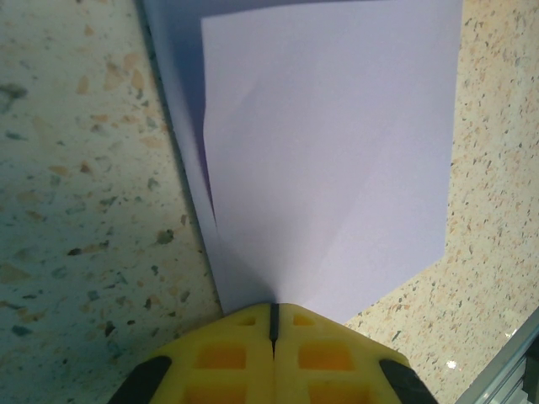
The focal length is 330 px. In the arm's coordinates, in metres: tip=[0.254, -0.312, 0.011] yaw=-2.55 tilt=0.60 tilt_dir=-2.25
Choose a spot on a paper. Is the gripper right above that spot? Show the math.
Paper: at (317, 159)
Going straight down, the gripper lands at: (270, 318)
Offset right in the picture ≈ 0.013 m
Offset up in the picture ≈ 0.045 m
Picture right, in the arm's axes = (cos(yaw), sin(yaw)) = (cos(-2.55), sin(-2.55)) = (-0.830, -0.558)
Picture up, in the arm's axes = (-sin(yaw), cos(yaw)) = (0.558, -0.830)
Move = offset right × picture right + offset up × picture up = 0.013 × (-0.830, -0.558) + 0.045 × (0.558, -0.830) = (0.014, -0.045) m
New position = tip + move = (0.254, -0.312) + (0.014, -0.045) = (0.268, -0.357) m
Length of the move = √(0.014² + (-0.045)²) = 0.047 m
Lined up (within 0.02 m)? 0.047 ≥ 0.02, so no
